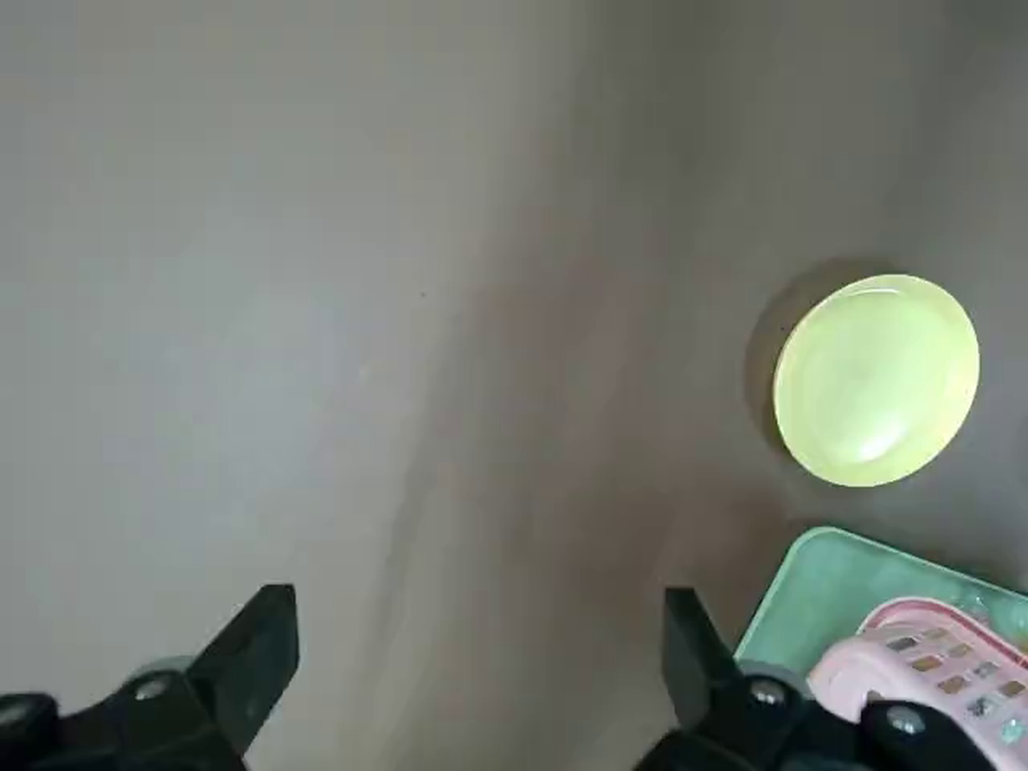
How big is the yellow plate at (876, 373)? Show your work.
True span ≈ 18.6 cm
Opposite edges: (797, 459), (956, 300)
Span in pixels = sqrt((956 - 797)^2 + (459 - 300)^2) = 225 px
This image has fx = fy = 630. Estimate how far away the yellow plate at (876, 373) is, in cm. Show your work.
Depth = focal length * true span / span in pixels = 630 * 18.6 / 225 = 52.1 cm
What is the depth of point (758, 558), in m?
0.575
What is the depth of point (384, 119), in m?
0.458
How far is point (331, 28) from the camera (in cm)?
44.1
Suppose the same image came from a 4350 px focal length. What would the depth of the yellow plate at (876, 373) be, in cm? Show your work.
Depth = focal length * true span / span in pixels = 4350 * 18.6 / 225 = 359.6 cm
